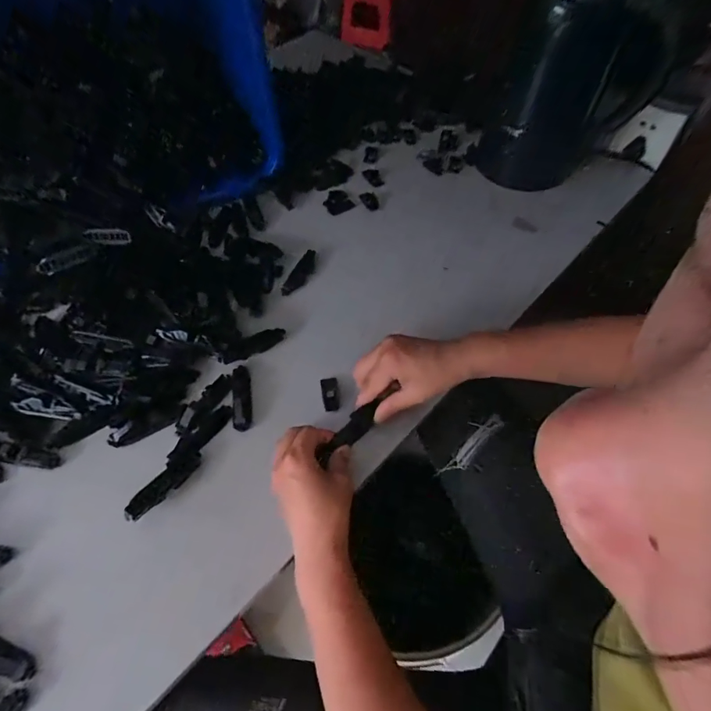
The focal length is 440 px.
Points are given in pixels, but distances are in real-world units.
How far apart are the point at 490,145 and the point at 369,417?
567 mm

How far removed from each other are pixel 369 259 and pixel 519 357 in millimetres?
283

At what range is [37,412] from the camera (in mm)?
461

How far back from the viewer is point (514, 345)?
1.411ft

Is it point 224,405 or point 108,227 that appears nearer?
point 224,405

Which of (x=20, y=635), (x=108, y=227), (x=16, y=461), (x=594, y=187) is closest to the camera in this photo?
(x=20, y=635)

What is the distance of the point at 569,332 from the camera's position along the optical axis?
428mm

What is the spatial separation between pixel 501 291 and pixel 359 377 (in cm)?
30.7

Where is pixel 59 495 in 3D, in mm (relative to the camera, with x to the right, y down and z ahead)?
(-296, 141, 437)

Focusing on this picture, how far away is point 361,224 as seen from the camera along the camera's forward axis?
0.656 meters

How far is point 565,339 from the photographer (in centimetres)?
42.3

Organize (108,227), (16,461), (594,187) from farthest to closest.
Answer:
(594,187)
(108,227)
(16,461)

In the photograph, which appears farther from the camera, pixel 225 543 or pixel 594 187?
pixel 594 187

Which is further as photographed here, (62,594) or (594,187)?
(594,187)

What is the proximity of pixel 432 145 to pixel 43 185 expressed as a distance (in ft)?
1.950

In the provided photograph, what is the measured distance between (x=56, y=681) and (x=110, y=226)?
50.7 centimetres

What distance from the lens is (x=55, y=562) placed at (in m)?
0.407

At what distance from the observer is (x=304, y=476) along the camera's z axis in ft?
1.244

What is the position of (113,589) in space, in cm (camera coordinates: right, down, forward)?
(-22.2, 21.5, 40.0)

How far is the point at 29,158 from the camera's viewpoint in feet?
1.890

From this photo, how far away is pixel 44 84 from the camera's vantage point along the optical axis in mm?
540

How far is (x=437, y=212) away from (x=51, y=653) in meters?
0.682

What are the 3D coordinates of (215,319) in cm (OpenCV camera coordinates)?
(-17.0, -4.4, 52.9)
